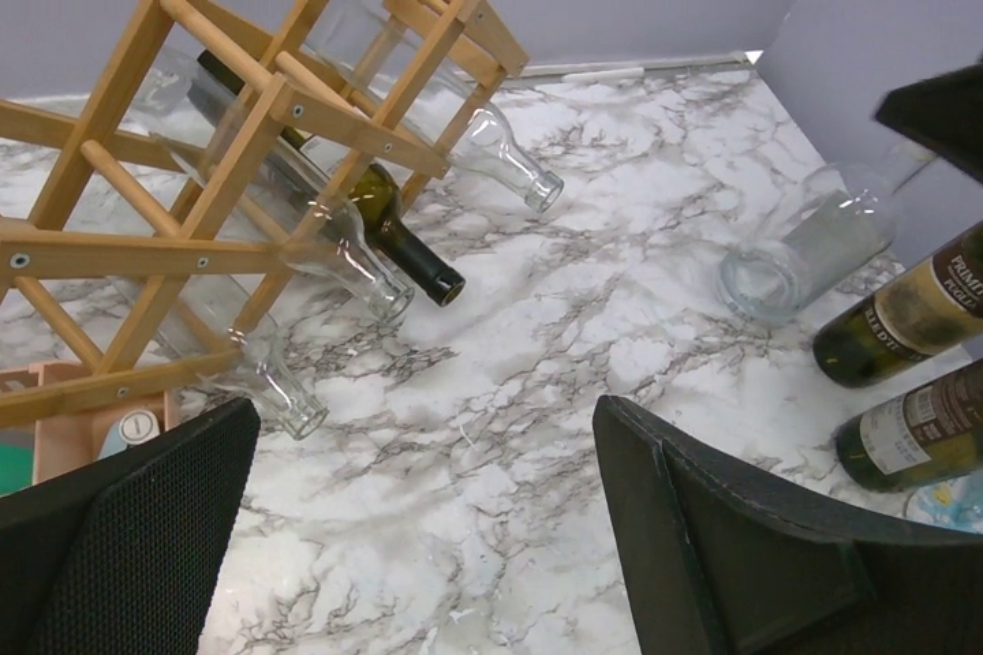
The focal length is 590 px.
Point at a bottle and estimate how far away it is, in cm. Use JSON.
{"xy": [960, 292], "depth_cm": 45.4}
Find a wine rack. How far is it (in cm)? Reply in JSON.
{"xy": [23, 251], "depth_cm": 24.8}
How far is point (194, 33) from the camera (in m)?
0.330
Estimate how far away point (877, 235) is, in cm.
49.2
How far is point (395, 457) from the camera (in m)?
0.470
